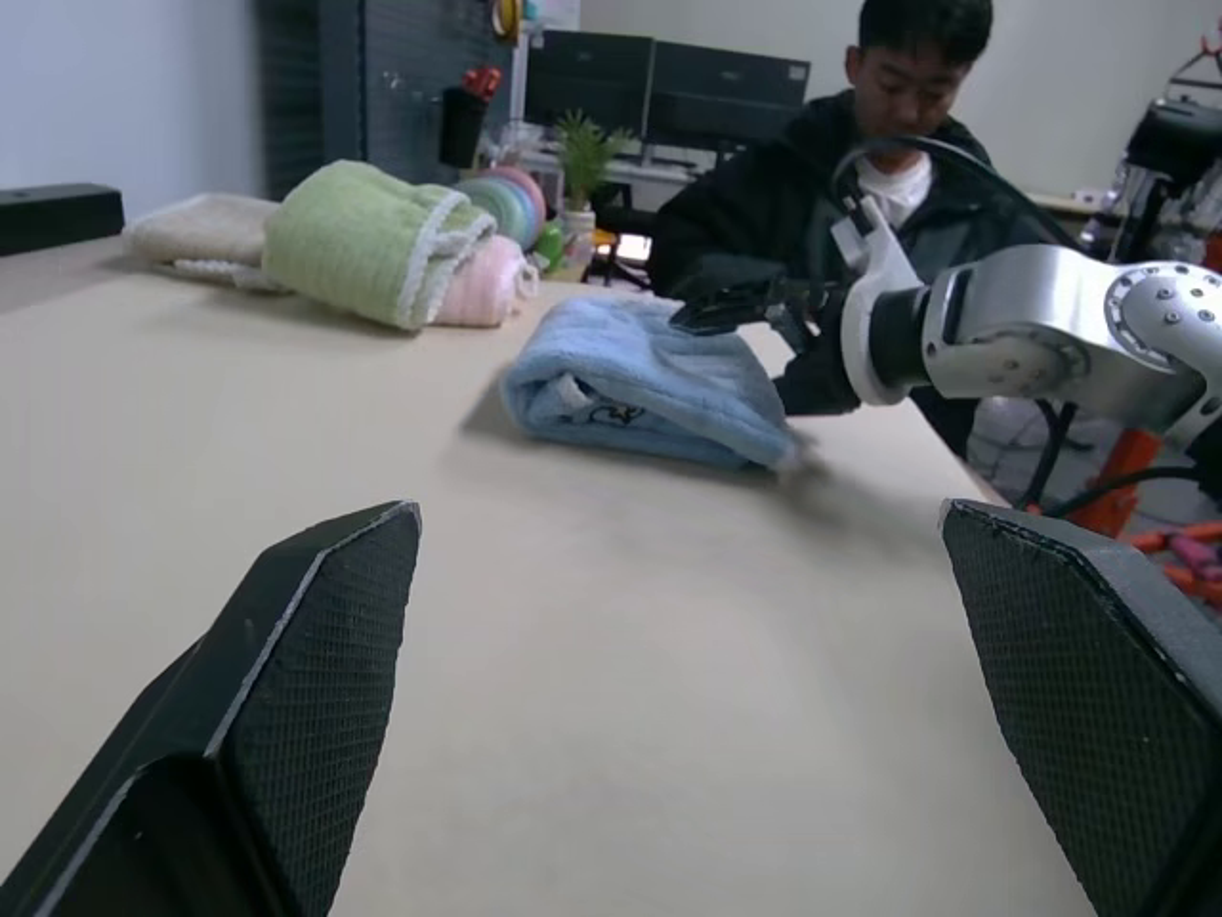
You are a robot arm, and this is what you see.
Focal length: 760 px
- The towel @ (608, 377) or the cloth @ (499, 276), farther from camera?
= cloth
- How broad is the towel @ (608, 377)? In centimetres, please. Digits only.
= 13.7
